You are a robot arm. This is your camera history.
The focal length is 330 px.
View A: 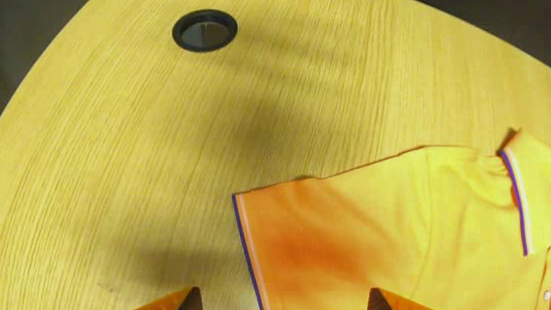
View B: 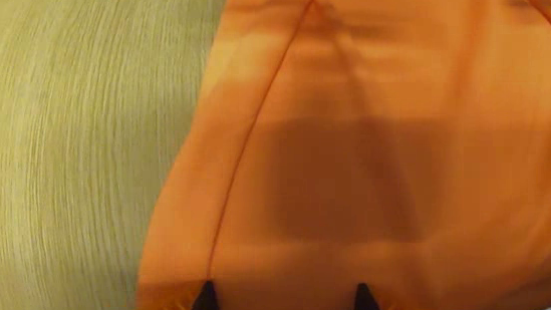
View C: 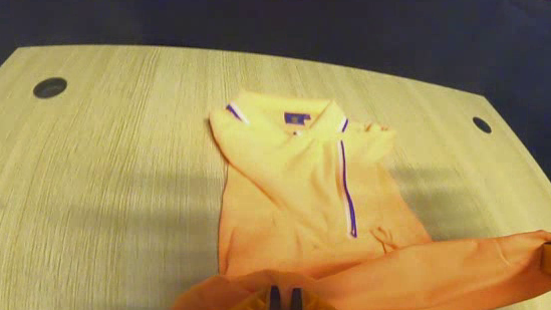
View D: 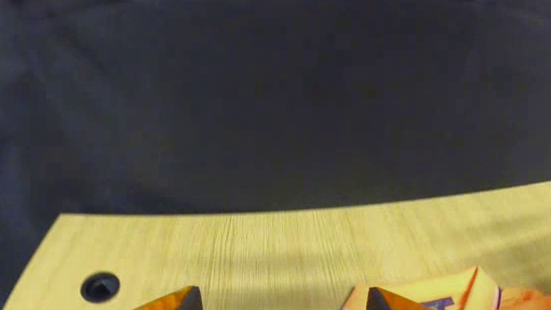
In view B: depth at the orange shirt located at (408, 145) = 15.5 cm
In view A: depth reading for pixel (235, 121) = 23.7 cm
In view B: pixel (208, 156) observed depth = 16.0 cm
